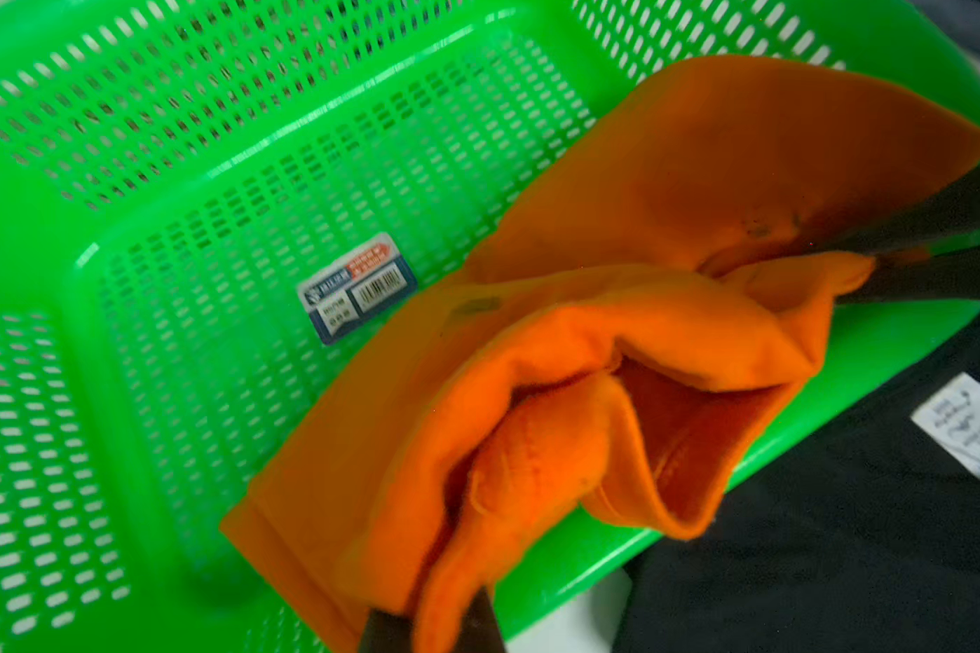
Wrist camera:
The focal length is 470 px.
The distance from the camera to the label located at (365, 282) comes out to 23.5 cm.
The distance from the camera to the basket comes out to 24.9 cm.
In reality, the label located at (365, 282) is 3.4 cm wide.
The estimate for the length of the label located at (365, 282) is 5.3 cm.
The estimated distance from the basket located at (313, 71) to the label located at (365, 282) is 11.0 cm.
